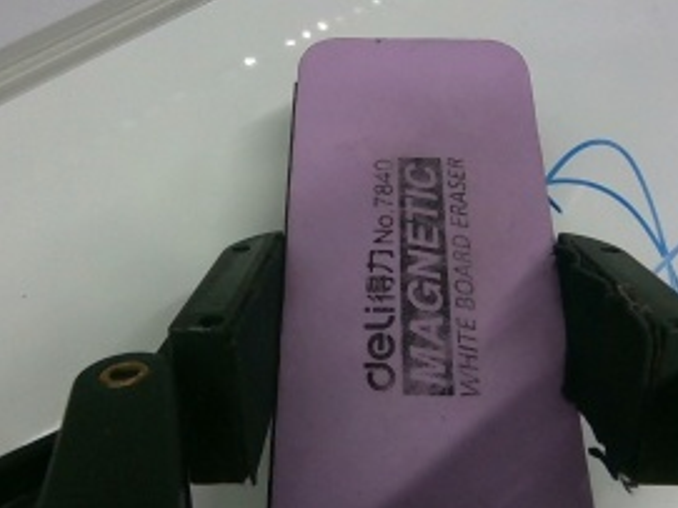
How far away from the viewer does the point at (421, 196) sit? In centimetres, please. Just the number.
9.2
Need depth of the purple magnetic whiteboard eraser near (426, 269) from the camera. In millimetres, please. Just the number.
87
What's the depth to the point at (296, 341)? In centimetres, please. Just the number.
8.4
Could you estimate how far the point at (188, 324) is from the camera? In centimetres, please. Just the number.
6.9
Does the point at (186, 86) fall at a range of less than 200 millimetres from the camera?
yes
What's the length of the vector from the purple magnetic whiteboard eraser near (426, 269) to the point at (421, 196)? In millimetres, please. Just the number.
13
